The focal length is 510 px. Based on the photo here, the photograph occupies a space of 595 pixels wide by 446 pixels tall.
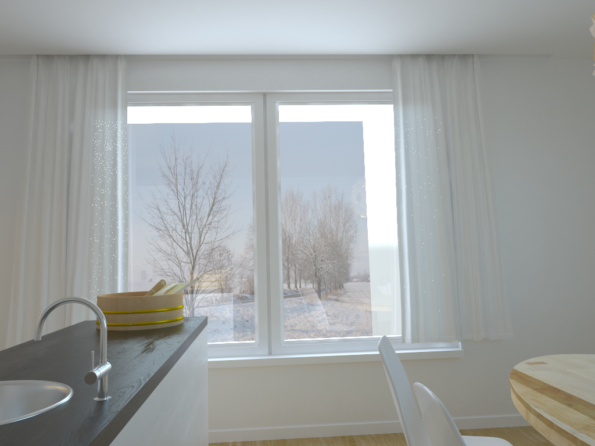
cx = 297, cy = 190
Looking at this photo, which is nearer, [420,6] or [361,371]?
[420,6]

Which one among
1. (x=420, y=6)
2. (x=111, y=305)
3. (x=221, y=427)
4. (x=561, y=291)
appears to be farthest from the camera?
(x=561, y=291)

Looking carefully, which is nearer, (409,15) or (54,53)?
(409,15)

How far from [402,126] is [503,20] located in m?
0.96

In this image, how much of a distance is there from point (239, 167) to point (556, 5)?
7.66ft

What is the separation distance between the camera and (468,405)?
3626mm

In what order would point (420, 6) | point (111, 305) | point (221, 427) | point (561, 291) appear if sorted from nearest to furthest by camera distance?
point (111, 305)
point (420, 6)
point (221, 427)
point (561, 291)

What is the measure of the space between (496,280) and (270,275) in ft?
5.31

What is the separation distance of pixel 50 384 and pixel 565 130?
3897 millimetres

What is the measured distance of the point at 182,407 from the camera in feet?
5.75

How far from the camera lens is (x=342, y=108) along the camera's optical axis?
155 inches

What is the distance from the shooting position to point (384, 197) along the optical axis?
3872 millimetres

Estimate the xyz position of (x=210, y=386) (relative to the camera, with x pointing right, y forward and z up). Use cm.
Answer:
(-60, 353, -134)

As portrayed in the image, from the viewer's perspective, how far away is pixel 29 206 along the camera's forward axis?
3.54 m

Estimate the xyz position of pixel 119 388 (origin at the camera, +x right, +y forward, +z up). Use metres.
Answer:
(-0.41, 1.17, -0.45)

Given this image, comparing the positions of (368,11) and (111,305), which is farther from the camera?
(368,11)

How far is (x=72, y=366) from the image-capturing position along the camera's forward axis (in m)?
1.44

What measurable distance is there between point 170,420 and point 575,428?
3.84 ft

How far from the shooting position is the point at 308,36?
11.4 ft

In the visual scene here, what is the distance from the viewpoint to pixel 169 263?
3704mm

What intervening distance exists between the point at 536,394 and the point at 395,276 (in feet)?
6.52

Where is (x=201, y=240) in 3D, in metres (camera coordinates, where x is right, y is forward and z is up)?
(-0.70, 3.74, -0.36)

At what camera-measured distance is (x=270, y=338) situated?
370 cm
